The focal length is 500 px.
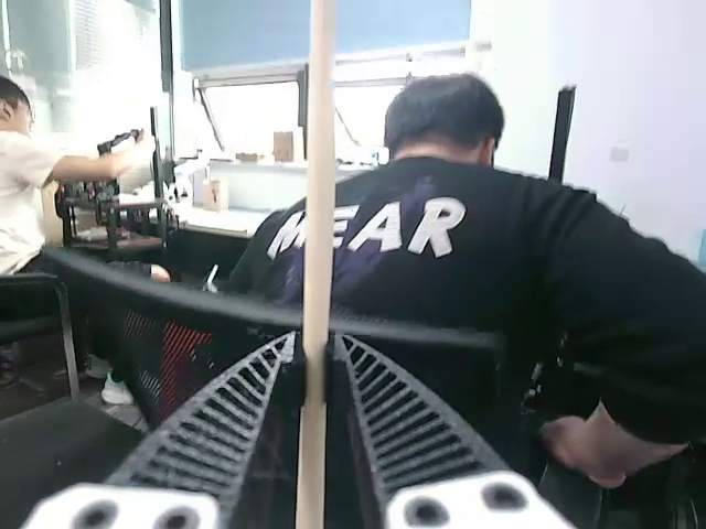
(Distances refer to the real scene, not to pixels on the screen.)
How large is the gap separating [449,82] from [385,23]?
1434 mm

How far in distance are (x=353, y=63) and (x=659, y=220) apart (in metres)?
1.26

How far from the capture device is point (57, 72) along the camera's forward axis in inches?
86.44

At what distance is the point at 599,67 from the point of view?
65.92 inches

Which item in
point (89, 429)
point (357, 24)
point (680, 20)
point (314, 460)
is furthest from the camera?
point (357, 24)

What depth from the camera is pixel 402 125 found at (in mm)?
681

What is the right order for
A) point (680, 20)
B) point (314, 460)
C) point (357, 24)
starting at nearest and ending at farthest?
point (314, 460) → point (680, 20) → point (357, 24)

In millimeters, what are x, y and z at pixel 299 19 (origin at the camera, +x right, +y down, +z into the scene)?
(-189, -964, 2033)

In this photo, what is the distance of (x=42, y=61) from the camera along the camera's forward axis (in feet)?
7.08

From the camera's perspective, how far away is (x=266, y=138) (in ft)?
7.17

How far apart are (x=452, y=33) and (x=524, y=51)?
0.880ft

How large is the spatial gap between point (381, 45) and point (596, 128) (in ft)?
2.78

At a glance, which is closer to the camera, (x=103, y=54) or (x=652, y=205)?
(x=652, y=205)

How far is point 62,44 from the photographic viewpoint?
2178 mm

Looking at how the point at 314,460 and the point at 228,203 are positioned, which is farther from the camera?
the point at 228,203

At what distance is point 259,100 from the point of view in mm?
2167

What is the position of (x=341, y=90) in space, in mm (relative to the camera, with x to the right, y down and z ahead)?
(-20, -688, 2067)

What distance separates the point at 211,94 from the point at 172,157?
369 mm

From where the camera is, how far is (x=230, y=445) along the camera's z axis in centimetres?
8.9

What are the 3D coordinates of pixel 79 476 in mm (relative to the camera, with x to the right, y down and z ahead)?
(-247, 204, 466)

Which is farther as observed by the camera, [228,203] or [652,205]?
[228,203]

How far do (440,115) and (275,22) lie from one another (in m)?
1.68

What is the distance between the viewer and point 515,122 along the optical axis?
5.912ft
